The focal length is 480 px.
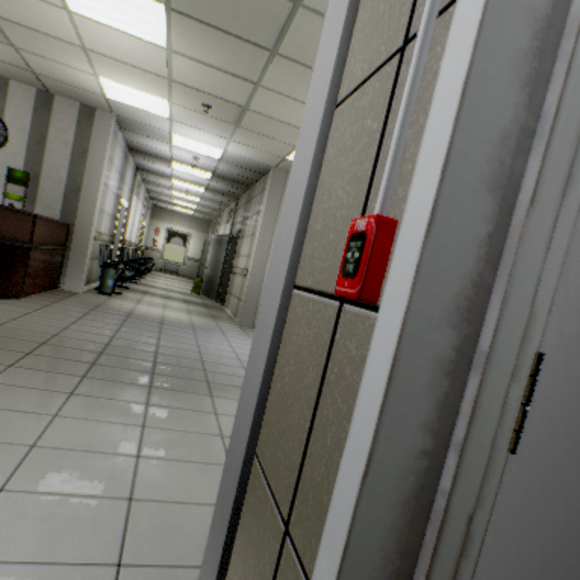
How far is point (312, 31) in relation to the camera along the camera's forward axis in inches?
179

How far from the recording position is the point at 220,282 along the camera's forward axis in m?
15.4

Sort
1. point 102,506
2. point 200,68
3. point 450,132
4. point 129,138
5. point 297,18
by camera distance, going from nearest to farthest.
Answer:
point 450,132 < point 102,506 < point 297,18 < point 200,68 < point 129,138

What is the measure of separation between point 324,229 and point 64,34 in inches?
254

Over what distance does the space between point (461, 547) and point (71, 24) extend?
22.4ft

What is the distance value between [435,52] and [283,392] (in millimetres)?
825

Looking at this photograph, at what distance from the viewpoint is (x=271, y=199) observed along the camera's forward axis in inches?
405

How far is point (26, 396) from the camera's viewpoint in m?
3.31

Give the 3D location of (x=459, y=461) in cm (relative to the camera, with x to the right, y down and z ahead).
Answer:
(25, 26, 68)

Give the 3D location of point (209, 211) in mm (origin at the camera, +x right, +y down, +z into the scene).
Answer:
(-3339, -3276, 22231)

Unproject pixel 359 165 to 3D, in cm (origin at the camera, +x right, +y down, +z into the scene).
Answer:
(16, -26, 108)

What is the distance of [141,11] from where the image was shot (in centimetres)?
521

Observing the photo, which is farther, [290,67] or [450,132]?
[290,67]

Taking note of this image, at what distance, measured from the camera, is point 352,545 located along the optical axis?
0.68 m

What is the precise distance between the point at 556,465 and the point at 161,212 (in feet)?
91.1

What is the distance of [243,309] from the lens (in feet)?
33.7

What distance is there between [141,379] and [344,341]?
12.3 ft

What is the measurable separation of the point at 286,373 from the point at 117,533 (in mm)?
1183

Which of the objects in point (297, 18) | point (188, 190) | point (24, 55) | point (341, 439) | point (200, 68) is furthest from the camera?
point (188, 190)

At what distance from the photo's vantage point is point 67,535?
6.02 ft

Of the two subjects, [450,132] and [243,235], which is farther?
[243,235]

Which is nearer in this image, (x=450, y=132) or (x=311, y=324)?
(x=450, y=132)

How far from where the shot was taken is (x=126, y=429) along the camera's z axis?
3.06 meters
